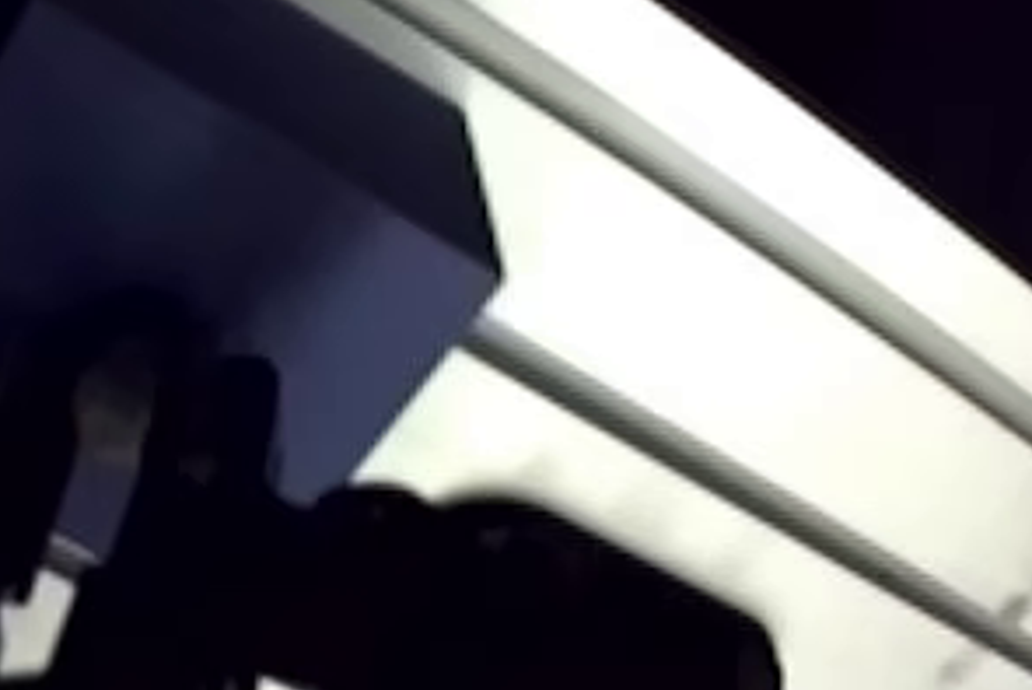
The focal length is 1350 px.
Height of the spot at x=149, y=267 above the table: 2.8 inches.
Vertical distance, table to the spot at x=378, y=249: 2.8 inches.
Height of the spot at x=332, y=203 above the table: 2.8 inches.
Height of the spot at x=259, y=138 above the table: 2.8 inches.
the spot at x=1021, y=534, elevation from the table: 0.0 inches.
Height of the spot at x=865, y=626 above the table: 0.0 inches.
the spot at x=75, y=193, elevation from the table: 2.8 inches.
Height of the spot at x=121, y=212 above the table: 2.8 inches.
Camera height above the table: 9.3 inches.
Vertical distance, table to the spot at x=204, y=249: 2.8 inches.
